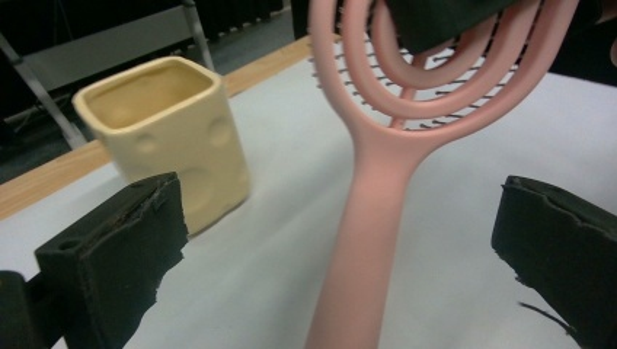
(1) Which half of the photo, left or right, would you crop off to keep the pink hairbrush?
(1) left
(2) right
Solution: 1
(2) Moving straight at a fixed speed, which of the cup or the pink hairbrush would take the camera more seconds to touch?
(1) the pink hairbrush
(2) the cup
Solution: 2
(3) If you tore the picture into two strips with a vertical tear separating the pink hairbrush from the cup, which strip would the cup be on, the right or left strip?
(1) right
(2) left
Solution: 2
